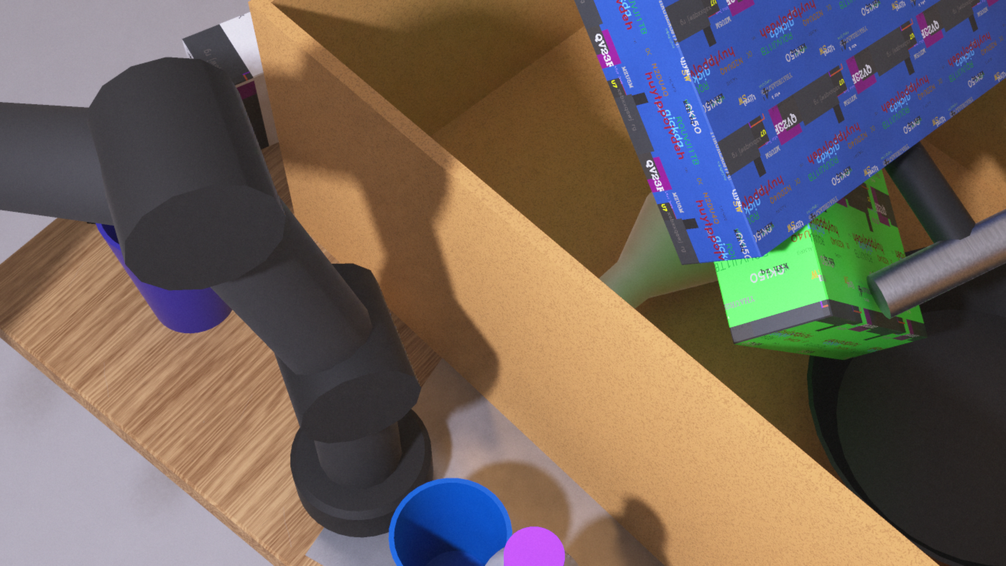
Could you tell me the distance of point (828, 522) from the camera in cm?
62.6

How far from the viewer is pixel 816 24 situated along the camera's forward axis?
703 mm

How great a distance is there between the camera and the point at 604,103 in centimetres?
102.5

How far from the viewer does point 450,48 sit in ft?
3.12

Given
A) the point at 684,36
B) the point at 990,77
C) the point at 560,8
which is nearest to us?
the point at 684,36

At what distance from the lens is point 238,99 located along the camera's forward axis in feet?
1.89

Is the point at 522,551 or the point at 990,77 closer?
the point at 522,551

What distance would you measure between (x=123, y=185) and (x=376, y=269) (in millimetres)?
372

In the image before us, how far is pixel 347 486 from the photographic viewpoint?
2.657 ft

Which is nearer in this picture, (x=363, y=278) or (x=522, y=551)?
(x=522, y=551)

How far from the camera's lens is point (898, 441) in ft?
2.83

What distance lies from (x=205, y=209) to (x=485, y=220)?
0.705ft

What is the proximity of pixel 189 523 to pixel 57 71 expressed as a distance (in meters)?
0.86

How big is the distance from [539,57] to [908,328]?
38.6 centimetres

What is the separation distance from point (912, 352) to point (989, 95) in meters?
0.19

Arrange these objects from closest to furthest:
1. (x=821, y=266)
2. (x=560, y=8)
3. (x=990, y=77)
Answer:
(x=821, y=266), (x=990, y=77), (x=560, y=8)

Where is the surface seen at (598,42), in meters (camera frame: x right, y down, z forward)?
(0.049, -0.123, 0.680)

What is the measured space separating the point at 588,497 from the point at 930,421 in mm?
231

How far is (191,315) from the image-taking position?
2.923 ft

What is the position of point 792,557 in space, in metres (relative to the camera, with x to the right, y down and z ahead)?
(0.147, 0.140, 0.678)

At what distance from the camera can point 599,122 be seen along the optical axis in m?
1.01

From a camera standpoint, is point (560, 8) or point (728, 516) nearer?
point (728, 516)

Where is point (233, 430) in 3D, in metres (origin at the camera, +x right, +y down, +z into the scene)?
(-0.177, 0.097, 0.874)
